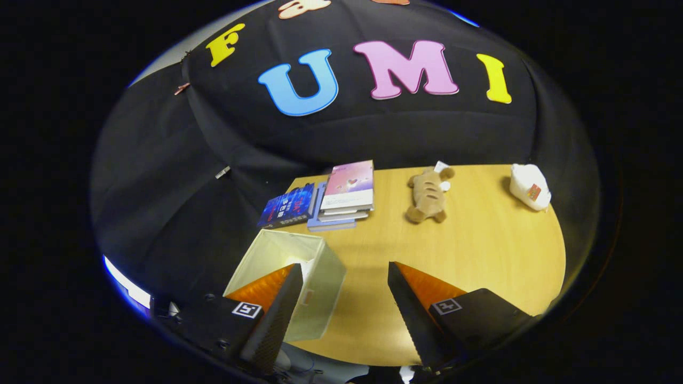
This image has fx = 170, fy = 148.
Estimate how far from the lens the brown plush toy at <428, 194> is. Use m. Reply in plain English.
The brown plush toy at <428, 194> has a depth from the camera of 0.468 metres.
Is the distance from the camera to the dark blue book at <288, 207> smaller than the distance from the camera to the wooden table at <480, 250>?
Nope
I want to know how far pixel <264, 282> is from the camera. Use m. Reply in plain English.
Pixel <264, 282> has a depth from the camera of 0.107 metres.
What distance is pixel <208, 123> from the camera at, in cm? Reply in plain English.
Pixel <208, 123> sits 67.8 centimetres from the camera.
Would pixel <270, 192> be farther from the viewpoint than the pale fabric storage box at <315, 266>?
Yep
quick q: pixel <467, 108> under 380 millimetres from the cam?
Nope
